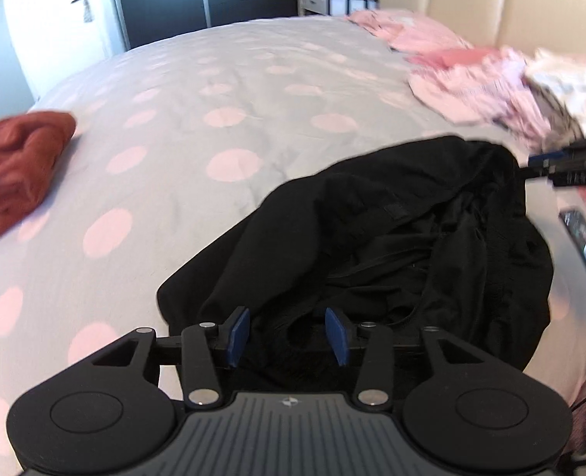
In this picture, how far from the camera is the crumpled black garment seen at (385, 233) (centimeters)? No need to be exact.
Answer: about 25 centimetres
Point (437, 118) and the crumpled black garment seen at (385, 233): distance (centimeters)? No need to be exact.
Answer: about 35 centimetres
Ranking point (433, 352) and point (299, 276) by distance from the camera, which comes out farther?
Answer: point (299, 276)
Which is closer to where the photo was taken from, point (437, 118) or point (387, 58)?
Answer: point (437, 118)
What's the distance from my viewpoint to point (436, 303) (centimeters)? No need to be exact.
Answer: about 20 centimetres
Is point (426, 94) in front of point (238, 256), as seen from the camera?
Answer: no
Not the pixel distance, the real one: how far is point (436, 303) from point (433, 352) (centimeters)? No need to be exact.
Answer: about 15 centimetres
